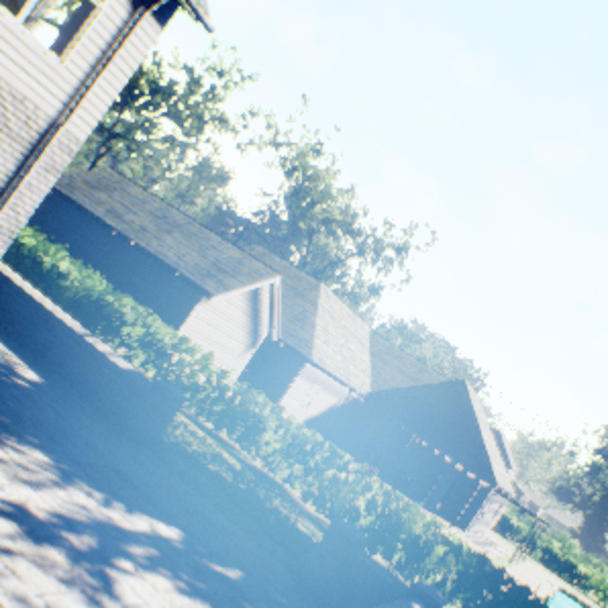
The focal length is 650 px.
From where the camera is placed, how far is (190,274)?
86.5 ft

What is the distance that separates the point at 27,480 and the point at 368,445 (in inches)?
1437

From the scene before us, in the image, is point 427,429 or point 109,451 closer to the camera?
point 109,451

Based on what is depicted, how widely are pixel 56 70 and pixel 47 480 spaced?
794 cm

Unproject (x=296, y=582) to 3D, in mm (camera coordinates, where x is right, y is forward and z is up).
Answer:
(-65, 8407, -3717)

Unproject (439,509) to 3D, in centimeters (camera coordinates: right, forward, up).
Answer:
(846, 3847, -1274)

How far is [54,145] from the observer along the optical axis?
505 inches

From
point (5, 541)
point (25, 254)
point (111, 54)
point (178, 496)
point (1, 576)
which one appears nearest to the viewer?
point (1, 576)

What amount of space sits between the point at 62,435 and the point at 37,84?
258 inches

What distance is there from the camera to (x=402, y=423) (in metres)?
41.3

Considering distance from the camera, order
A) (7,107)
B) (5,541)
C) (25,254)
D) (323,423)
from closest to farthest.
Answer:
(5,541), (7,107), (25,254), (323,423)

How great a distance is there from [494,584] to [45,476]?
1297 centimetres

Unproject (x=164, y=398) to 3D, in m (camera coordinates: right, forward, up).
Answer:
(-2.07, 10.22, -1.51)

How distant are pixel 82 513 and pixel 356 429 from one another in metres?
36.7

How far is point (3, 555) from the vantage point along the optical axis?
5.18 metres

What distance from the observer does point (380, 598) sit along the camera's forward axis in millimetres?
7937

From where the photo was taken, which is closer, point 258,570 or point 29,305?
point 258,570

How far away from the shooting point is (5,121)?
473 inches

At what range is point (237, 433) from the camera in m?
20.3

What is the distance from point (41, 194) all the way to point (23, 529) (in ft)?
28.4

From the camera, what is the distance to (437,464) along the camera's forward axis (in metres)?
39.5

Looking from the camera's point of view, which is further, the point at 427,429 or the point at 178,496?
the point at 427,429

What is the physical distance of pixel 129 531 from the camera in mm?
6955
